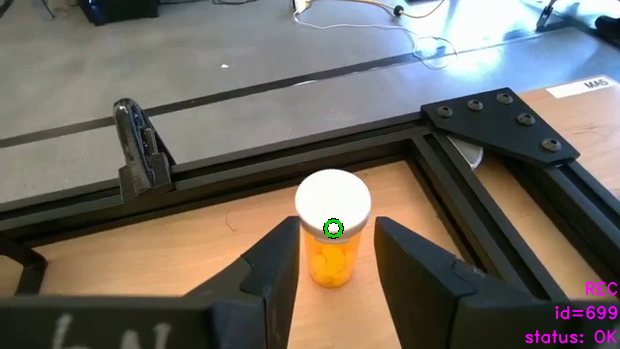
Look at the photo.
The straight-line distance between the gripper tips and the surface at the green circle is 0.4 in.
